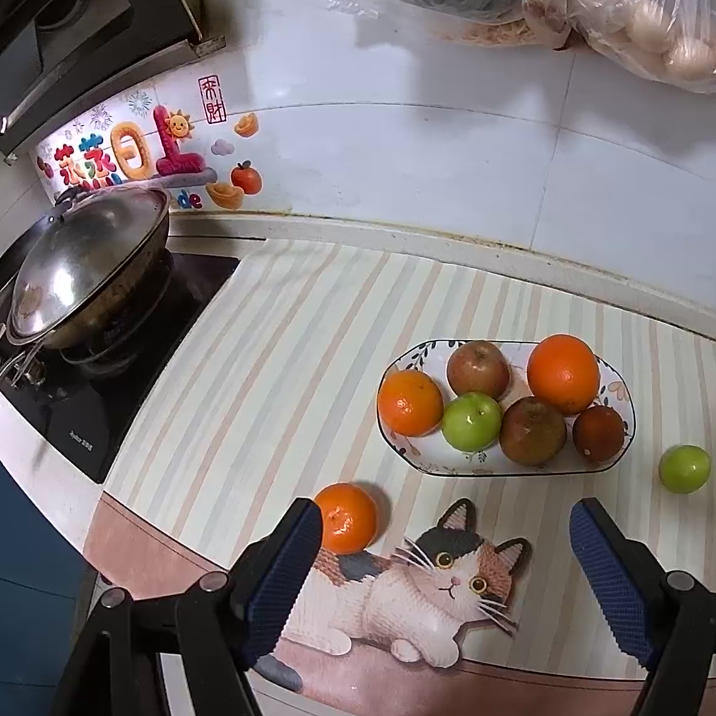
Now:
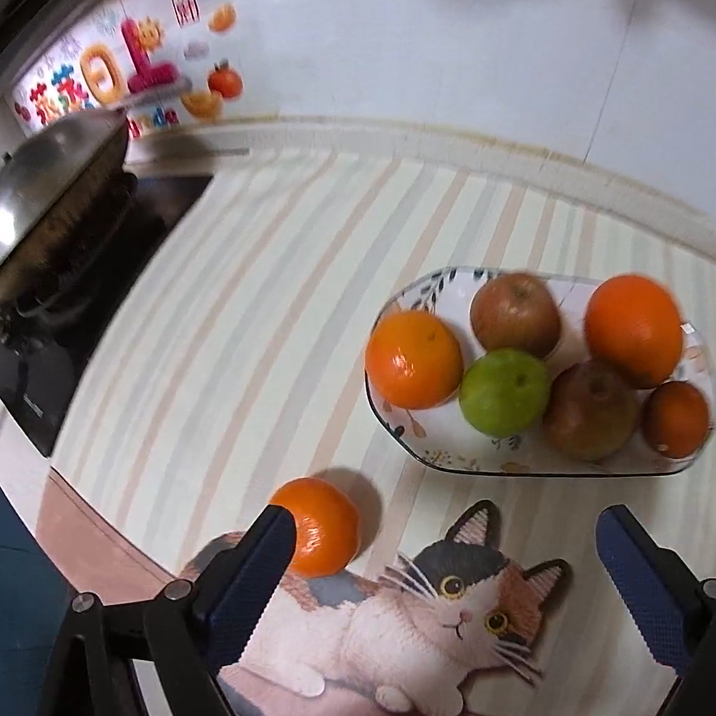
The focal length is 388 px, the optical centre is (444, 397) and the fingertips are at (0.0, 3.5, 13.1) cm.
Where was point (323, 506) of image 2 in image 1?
[351, 499]
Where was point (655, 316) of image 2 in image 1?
[574, 365]
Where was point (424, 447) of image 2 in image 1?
[420, 461]
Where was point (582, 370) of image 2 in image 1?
[522, 403]
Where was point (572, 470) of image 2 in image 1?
[523, 471]
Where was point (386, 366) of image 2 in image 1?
[392, 407]
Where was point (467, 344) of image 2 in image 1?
[445, 390]
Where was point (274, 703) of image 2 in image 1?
[308, 665]
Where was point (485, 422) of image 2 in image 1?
[459, 441]
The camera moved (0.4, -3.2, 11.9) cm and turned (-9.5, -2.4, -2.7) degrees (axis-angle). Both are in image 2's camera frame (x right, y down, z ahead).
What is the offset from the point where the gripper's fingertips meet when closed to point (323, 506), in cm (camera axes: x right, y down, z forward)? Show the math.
Match in image 1: (351, 499)
Lens distortion: small
With the camera's turn undone = (351, 499) rotated by (9.5, 2.4, 2.7) degrees = (367, 428)
Shift in y = 428 - 506 = -78 px
Pixels from centre = 428 - 397 = 31 px
Depth = (focal length * move down - pixels from centre * move ahead) / shift = (388 * (-3.2) - 31 * 11.9) / (-78) = (-1241.6 - 368.9) / (-78) = -1610.5 / (-78) = 20.6 cm
Right of the camera: about -6.9 cm
Down from the camera: about 6.2 cm
Offset = (right, down, depth) - fingertips = (-6.9, 6.2, 20.6) - (0.0, 3.5, 13.1) = (-6.9, 2.7, 7.5) cm
Would the fingertips close on that exact spot? no
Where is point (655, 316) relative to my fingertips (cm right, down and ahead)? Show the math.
Match in image 1: (574, 365)
Lens distortion: too large to triangulate
Depth: about 22.1 cm
Right of the camera: about 13.7 cm
Down from the camera: about -5.2 cm
Offset = (right, down, depth) - fingertips = (13.7, -5.2, 22.1) - (0.0, 3.5, 13.1) = (13.7, -8.7, 9.0) cm
Would the fingertips close on that exact spot? no
